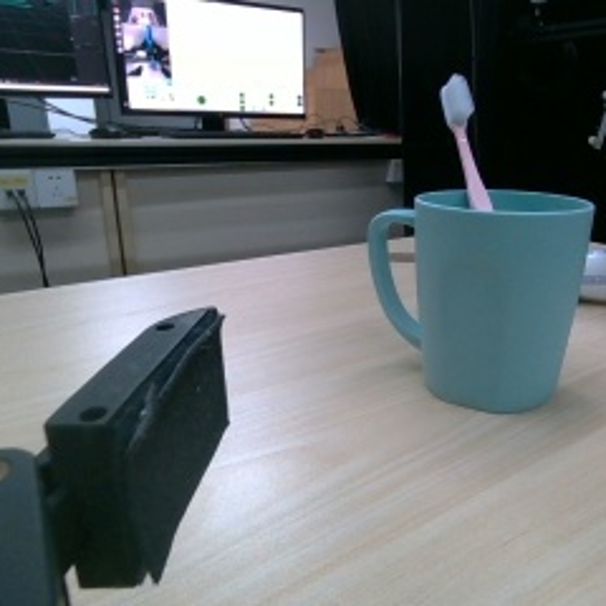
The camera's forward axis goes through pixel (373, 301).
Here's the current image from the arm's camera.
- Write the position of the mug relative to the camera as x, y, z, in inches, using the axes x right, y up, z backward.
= 2.1, 0.1, -9.8
